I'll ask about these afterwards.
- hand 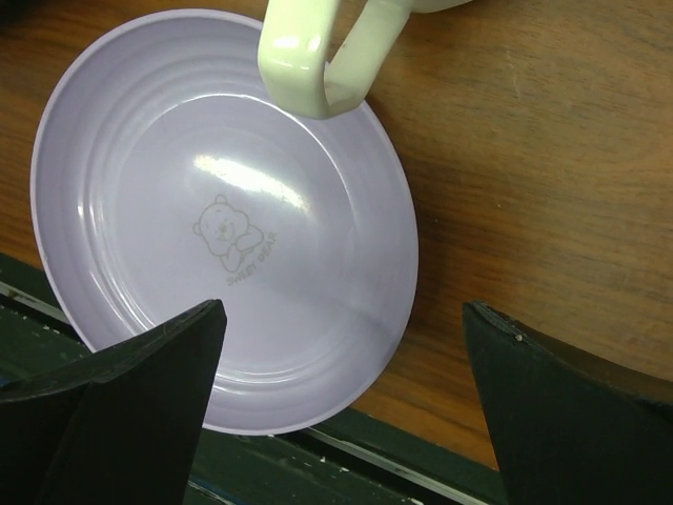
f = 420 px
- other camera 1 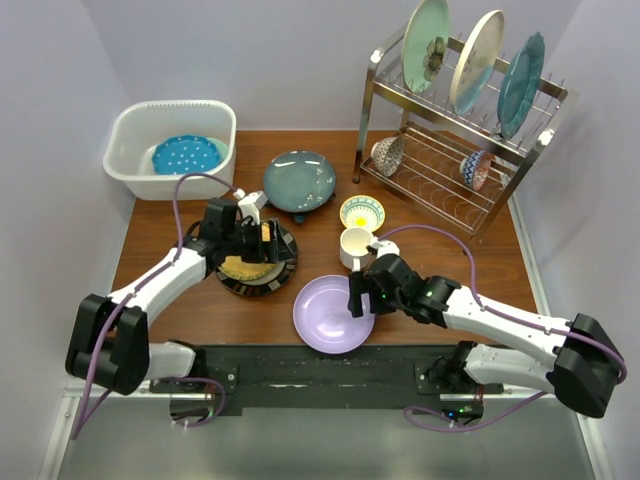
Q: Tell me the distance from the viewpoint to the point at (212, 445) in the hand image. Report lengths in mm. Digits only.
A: 254
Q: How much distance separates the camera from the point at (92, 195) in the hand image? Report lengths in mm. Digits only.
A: 220
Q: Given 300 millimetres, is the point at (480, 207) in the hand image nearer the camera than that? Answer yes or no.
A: yes
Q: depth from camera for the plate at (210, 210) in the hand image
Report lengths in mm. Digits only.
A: 210
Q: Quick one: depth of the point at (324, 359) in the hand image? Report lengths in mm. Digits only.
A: 210
